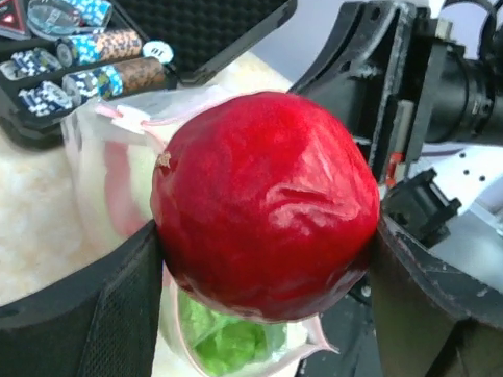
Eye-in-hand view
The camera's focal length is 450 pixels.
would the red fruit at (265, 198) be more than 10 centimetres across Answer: No.
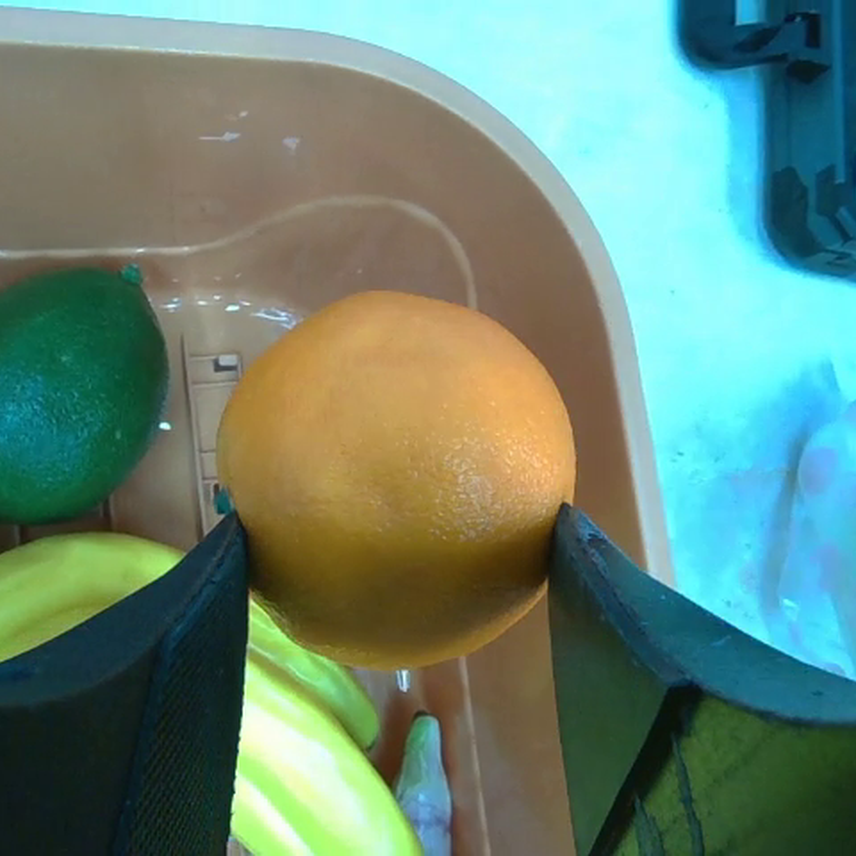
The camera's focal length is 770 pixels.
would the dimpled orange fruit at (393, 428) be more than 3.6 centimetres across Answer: Yes.
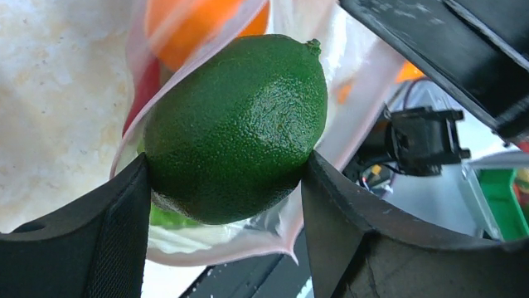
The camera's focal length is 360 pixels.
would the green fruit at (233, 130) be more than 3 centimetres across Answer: Yes.
